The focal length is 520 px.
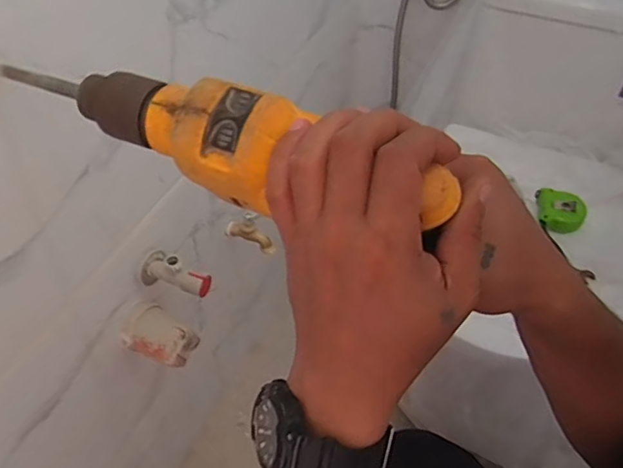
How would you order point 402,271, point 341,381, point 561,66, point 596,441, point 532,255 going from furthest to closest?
point 561,66, point 596,441, point 532,255, point 341,381, point 402,271

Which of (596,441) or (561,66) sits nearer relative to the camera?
(596,441)

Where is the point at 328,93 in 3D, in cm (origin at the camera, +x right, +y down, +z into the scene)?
(3.1, -25.0, 92.7)

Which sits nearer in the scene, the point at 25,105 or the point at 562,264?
the point at 562,264

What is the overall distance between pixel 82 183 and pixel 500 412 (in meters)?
0.618

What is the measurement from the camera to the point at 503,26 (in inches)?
33.76

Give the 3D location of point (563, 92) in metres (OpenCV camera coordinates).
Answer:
(0.426, -0.238, 0.879)

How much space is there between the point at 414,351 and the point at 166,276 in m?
0.432

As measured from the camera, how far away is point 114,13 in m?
0.460

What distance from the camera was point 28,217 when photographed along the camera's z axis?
1.449 feet

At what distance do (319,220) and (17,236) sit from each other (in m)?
0.318

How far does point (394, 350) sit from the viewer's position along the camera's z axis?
9.45 inches

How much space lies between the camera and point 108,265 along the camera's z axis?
577 mm

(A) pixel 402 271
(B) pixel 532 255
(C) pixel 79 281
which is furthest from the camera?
(C) pixel 79 281

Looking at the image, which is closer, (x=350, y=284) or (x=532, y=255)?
(x=350, y=284)

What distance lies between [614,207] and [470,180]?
0.656m

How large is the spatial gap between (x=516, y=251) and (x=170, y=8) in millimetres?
425

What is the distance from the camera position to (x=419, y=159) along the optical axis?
229 mm

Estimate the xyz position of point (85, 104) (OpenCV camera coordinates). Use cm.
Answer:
(-13.6, -7.8, 31.4)

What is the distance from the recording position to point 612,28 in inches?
30.26

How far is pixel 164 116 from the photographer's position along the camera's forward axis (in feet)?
0.938

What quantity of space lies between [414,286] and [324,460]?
0.097 metres

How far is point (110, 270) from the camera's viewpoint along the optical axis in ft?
1.908
